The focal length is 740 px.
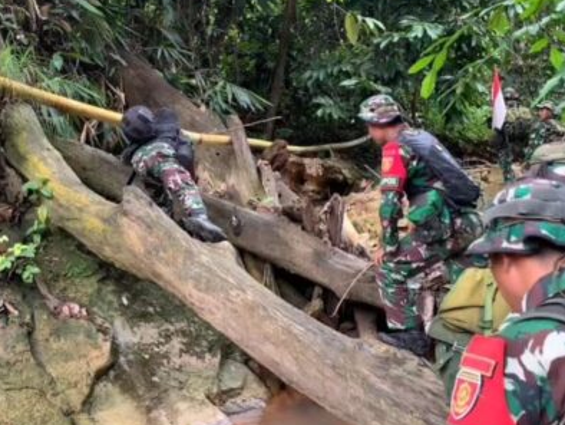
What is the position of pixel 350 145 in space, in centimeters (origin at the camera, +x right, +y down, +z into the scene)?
(88, -86, 945)

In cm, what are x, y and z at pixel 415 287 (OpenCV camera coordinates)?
(92, 52, 509)

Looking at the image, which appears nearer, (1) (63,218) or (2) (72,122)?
(1) (63,218)

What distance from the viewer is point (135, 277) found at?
6.45 metres

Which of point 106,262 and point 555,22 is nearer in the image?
point 555,22

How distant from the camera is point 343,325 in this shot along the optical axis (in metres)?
6.32

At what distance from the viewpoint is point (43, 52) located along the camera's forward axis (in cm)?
789

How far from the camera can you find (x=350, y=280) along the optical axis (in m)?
6.03

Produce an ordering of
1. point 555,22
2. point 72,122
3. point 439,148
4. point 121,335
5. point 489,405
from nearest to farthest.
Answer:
point 489,405 → point 555,22 → point 439,148 → point 121,335 → point 72,122

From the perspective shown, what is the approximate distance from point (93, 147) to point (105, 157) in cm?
73

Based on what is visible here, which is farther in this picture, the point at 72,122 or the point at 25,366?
the point at 72,122

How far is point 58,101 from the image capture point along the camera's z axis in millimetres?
6860

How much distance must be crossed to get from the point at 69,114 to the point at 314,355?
14.1 ft

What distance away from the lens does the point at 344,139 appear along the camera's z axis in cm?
1019

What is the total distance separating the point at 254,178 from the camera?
7663 mm

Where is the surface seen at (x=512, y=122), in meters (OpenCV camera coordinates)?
(3.29, -1.28, 10.45)

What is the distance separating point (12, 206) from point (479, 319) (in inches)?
185

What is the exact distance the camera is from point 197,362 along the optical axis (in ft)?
20.0

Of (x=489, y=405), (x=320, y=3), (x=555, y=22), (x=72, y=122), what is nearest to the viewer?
(x=489, y=405)

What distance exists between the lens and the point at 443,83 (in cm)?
883

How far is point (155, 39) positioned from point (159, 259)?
4.54 metres

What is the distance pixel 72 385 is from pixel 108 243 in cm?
108

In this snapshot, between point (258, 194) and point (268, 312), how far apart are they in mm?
3065
